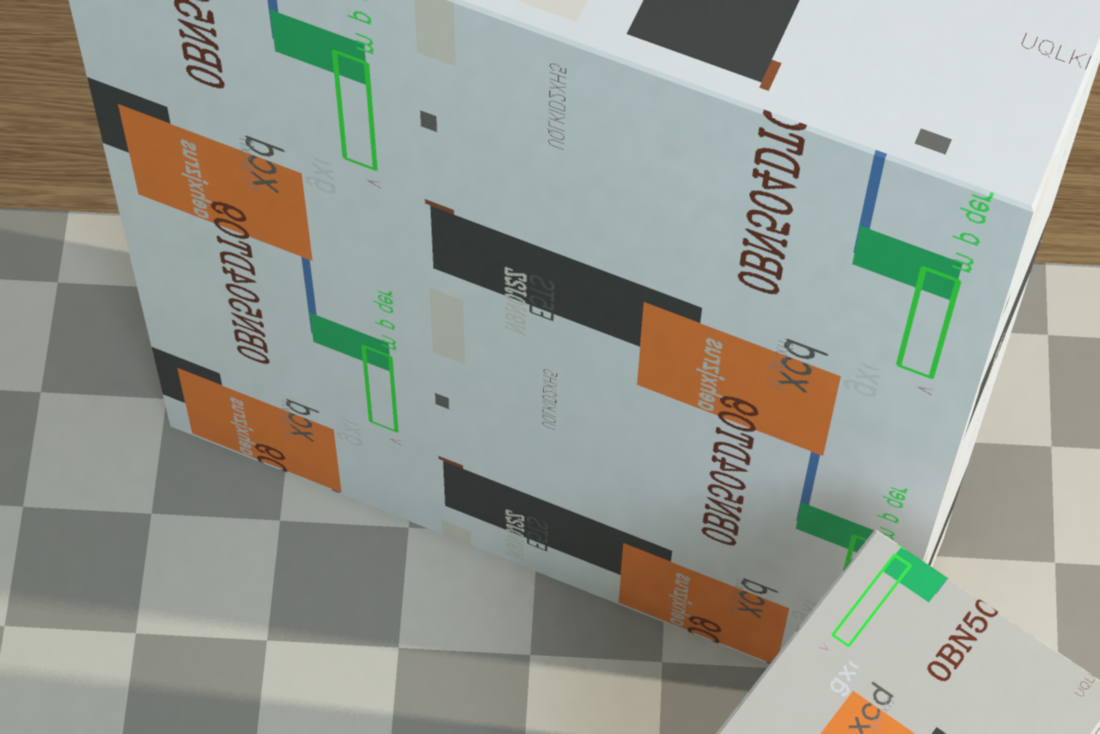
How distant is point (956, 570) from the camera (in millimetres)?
832

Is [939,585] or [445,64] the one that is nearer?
[445,64]

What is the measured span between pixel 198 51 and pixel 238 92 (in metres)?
0.015

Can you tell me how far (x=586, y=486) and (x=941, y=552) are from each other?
0.128m

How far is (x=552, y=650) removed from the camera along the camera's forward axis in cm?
81.9

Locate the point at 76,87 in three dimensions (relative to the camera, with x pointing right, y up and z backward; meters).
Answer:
(-0.295, 0.174, -1.769)

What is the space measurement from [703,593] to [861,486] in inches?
4.18

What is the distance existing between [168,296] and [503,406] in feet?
0.328

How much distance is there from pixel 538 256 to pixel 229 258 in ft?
0.348

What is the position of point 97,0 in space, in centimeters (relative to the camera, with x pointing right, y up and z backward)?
(-10.4, 8.4, -65.0)

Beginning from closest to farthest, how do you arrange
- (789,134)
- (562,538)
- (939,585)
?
(789,134) < (939,585) < (562,538)

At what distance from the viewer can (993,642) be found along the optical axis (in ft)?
2.129

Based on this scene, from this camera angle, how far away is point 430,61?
613 millimetres

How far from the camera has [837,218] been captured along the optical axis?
0.599m

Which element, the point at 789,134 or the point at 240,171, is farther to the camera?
the point at 240,171

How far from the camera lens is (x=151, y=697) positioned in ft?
2.661

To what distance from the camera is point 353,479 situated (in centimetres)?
82.7

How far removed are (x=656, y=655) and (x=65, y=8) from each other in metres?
1.080

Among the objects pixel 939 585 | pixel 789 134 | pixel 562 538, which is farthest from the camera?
pixel 562 538

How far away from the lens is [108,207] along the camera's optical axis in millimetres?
1729

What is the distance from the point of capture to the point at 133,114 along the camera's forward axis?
0.690 metres

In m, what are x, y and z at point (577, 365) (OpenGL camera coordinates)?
(0.007, 0.000, -0.707)
